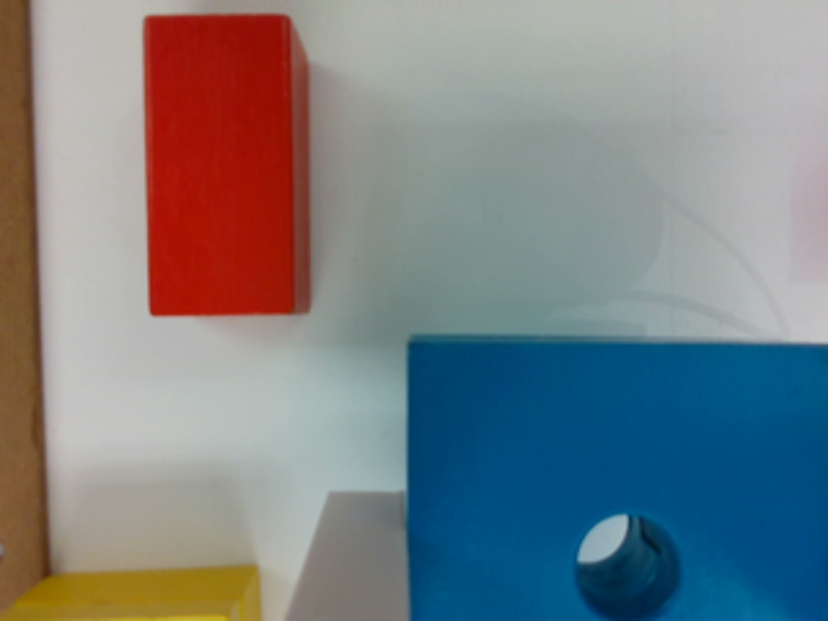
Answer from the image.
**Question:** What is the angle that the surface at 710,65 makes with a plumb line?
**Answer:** 90 deg.

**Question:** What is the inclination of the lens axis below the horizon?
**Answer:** 88 deg.

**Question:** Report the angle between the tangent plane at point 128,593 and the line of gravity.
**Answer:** 2 deg.

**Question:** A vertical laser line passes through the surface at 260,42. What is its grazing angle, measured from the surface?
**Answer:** 88 deg.

